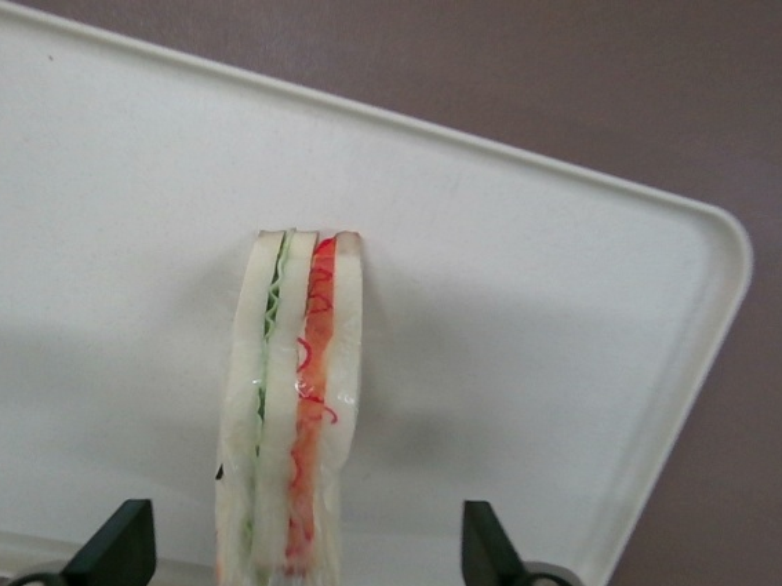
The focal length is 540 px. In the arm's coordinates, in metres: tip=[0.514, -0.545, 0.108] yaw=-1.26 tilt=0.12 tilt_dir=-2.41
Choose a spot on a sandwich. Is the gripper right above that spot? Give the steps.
Sandwich: pixel (295, 429)
Going straight down, the gripper lands at: (314, 466)
Gap right in the picture ≈ -0.006 m
Gap up in the picture ≈ 0.013 m
Picture right, in the arm's axes = (cos(yaw), sin(yaw)) = (cos(-1.26), sin(-1.26)) = (0.306, -0.952)
Picture up, in the arm's axes = (-sin(yaw), cos(yaw)) = (0.952, 0.306)
Move = gap right × picture right + gap up × picture up = -0.006 × (0.306, -0.952) + 0.013 × (0.952, 0.306) = (0.011, 0.010) m
Goal = tip + move = (0.514, -0.545) + (0.011, 0.010) = (0.525, -0.535) m
Distance to move = √(0.011² + 0.010²) = 0.015 m
Lined up (within 0.02 m)? 0.015 < 0.02, so yes
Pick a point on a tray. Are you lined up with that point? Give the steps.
Tray: pixel (528, 317)
Going straight down, the gripper lands at: (314, 466)
Gap right in the picture ≈ 0.102 m
Gap up in the picture ≈ 0.033 m
Picture right, in the arm's axes = (cos(yaw), sin(yaw)) = (cos(-1.26), sin(-1.26)) = (0.306, -0.952)
Picture up, in the arm's axes = (-sin(yaw), cos(yaw)) = (0.952, 0.306)
Move = gap right × picture right + gap up × picture up = 0.102 × (0.306, -0.952) + 0.033 × (0.952, 0.306) = (0.063, -0.087) m
Goal = tip + move = (0.514, -0.545) + (0.063, -0.087) = (0.577, -0.632) m
Distance to move = √(0.063² + (-0.087)²) = 0.107 m
Lined up (within 0.02 m)? 0.107 ≥ 0.02, so no
